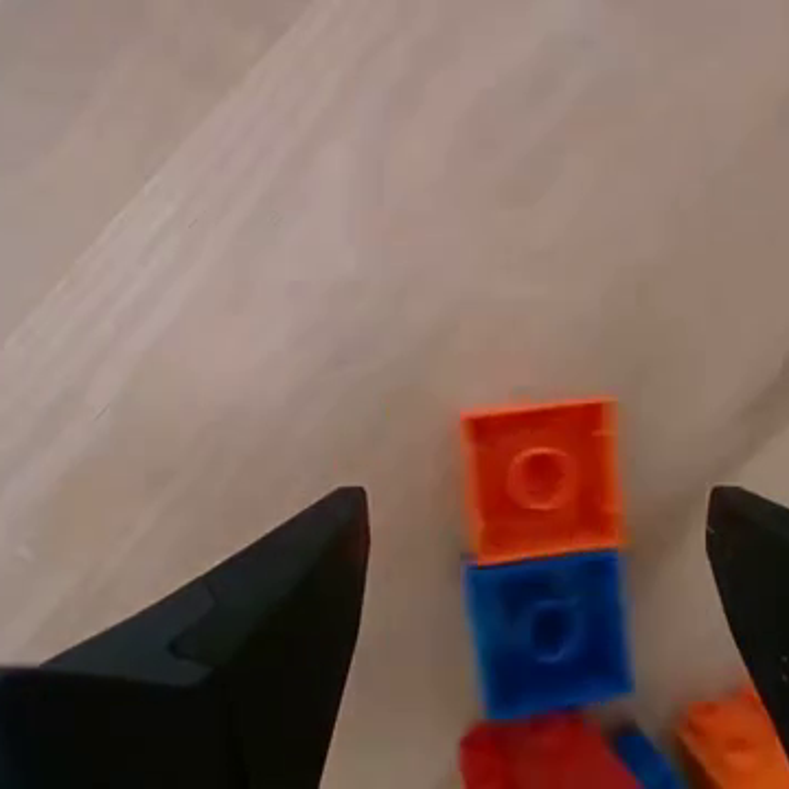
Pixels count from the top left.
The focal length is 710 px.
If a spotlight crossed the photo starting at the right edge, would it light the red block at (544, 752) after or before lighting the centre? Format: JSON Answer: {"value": "before"}
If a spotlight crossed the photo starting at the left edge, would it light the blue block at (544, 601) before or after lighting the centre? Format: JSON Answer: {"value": "after"}
